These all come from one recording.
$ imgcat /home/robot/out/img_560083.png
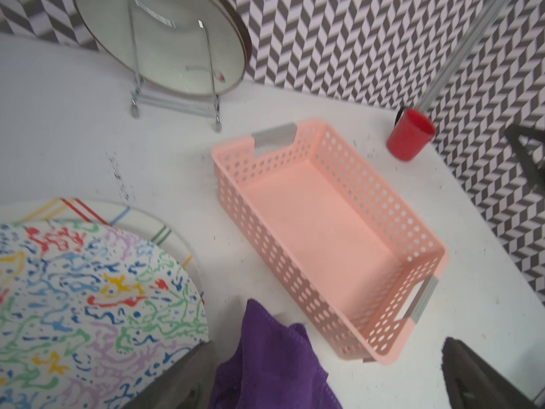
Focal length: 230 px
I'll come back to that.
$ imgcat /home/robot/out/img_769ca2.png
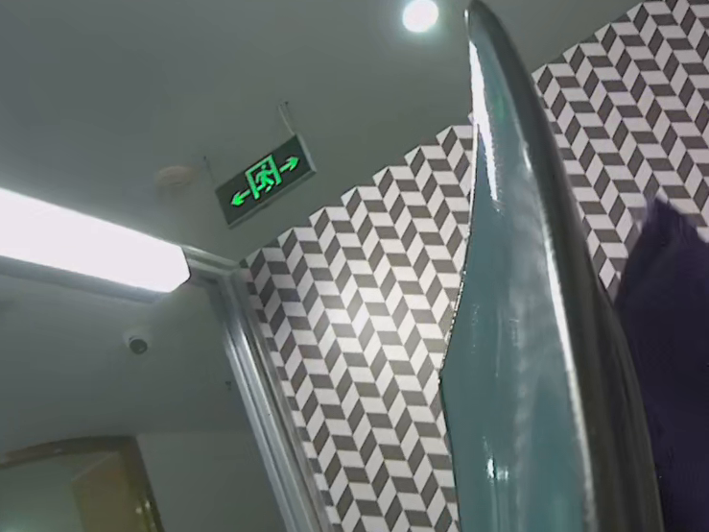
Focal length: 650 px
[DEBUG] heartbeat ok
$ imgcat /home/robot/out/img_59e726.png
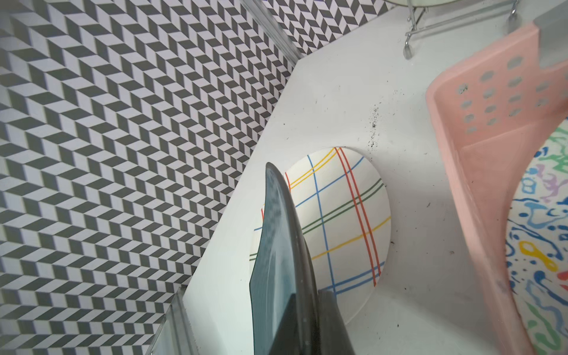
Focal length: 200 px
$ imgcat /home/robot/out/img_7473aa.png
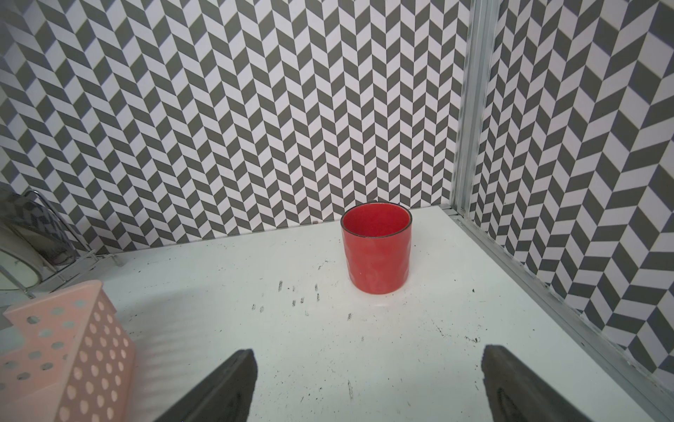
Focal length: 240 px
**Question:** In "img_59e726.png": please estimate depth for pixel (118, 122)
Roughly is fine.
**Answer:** 42 cm

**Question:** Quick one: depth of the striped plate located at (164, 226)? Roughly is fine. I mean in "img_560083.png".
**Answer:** 31 cm

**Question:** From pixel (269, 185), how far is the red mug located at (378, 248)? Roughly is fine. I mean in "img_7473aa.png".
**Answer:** 27 cm

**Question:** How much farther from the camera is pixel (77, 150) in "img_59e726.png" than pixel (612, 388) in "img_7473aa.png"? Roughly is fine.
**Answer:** 19 cm

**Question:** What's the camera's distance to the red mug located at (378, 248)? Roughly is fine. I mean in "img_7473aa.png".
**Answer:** 26 cm

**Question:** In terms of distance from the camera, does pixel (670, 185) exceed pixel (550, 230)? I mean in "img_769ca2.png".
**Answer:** Yes

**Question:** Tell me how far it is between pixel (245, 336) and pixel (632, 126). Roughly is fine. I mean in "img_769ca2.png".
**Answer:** 55 cm

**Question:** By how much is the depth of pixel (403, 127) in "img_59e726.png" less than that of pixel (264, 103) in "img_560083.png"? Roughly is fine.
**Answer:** 28 cm

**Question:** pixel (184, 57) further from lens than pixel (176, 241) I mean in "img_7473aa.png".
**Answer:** No

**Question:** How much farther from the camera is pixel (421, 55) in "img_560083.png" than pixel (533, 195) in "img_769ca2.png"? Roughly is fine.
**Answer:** 50 cm

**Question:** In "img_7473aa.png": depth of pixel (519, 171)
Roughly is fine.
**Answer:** 37 cm

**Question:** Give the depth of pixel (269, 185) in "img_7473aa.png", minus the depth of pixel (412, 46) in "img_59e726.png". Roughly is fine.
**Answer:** 15 cm

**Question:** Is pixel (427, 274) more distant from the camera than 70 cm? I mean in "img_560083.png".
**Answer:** No

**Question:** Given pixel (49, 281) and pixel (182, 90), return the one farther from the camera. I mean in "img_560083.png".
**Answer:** Pixel (182, 90)

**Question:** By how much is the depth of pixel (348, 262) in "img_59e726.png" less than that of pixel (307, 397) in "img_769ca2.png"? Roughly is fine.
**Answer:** 65 cm

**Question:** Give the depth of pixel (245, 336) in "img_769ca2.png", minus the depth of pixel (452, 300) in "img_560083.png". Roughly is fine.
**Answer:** 56 cm

